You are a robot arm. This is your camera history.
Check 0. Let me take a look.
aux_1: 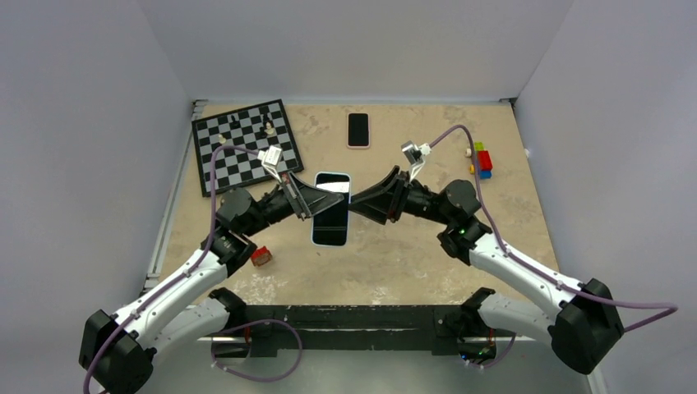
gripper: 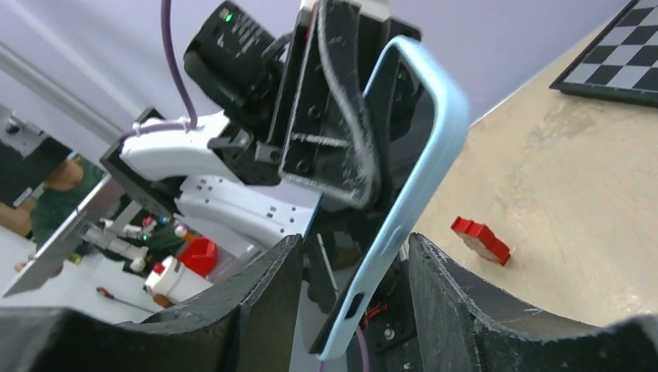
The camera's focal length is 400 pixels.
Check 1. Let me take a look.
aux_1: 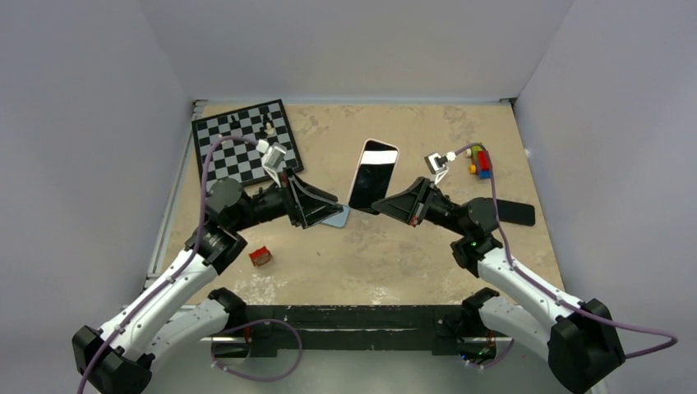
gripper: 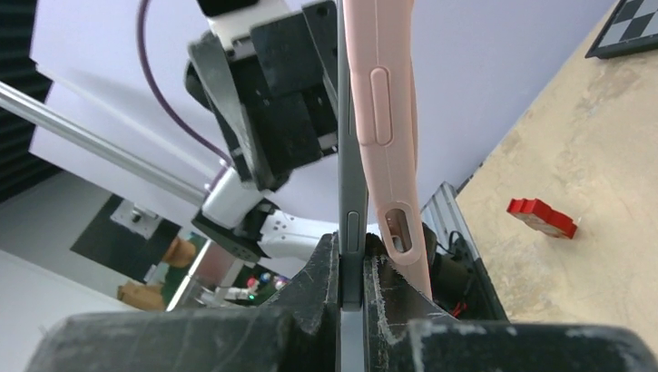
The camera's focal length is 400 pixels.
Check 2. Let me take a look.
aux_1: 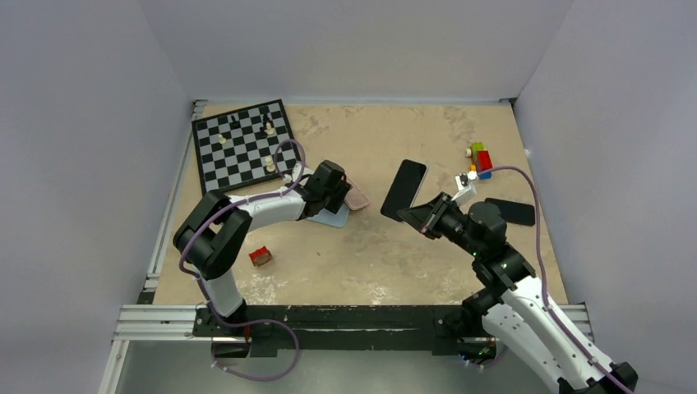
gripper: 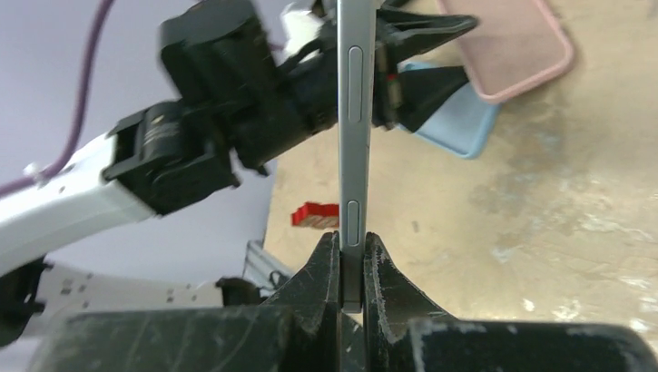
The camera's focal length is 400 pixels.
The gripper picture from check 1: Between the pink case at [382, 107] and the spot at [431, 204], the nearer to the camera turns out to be the pink case at [382, 107].
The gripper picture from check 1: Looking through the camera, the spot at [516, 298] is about 472 mm away.
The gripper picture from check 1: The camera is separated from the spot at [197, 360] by 32 mm.
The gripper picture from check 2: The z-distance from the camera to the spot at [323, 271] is 102 mm.
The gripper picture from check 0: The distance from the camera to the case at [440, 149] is 122 mm.
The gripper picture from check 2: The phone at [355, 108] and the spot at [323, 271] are 42 mm apart.
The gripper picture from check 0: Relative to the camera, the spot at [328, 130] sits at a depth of 202 mm.
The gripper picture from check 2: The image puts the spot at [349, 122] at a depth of 94 mm.
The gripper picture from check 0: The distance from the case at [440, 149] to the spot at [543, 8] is 667 mm.
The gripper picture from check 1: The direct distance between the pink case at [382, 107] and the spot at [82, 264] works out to 3593 mm.
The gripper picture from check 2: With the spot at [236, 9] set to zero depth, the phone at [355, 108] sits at -158 mm.
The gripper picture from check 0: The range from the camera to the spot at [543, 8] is 633 mm.
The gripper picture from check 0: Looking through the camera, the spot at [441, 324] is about 89 mm away.
